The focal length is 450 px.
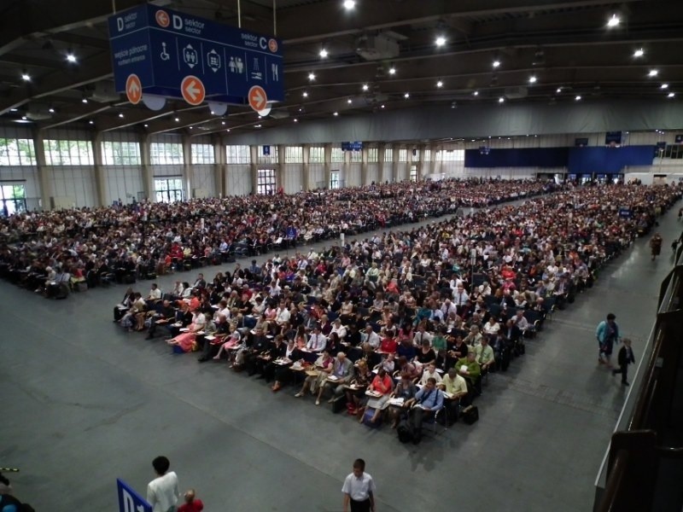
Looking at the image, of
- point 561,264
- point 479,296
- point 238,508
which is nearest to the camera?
point 238,508

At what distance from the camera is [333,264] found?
17.9 metres

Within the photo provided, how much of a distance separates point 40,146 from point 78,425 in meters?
36.4

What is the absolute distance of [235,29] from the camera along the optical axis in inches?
350

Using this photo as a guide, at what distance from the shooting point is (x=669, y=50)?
1942 cm

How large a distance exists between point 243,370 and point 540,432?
6461mm

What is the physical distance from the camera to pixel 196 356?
11633 millimetres

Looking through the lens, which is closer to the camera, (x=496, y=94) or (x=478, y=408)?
(x=478, y=408)

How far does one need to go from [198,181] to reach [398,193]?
72.6ft

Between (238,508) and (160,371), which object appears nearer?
(238,508)

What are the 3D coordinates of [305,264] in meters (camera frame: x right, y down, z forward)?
(-1.43, 0.32, 17.88)

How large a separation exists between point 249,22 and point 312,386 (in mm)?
10934

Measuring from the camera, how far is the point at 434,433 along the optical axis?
8062 millimetres

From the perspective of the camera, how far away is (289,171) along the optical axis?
58.4 meters

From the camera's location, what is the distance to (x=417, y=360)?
9492 mm

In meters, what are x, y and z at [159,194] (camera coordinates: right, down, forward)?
(-18.90, -6.42, 47.16)

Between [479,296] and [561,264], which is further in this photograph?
[561,264]

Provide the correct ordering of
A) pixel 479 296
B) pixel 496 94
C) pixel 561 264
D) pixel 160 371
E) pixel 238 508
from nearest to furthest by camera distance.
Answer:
pixel 238 508 < pixel 160 371 < pixel 479 296 < pixel 561 264 < pixel 496 94

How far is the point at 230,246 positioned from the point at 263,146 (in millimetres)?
29931

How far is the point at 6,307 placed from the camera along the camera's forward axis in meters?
15.6

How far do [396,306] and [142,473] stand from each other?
762cm

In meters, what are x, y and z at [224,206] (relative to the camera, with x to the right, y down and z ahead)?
(-9.65, -4.06, 37.66)

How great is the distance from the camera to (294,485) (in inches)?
262
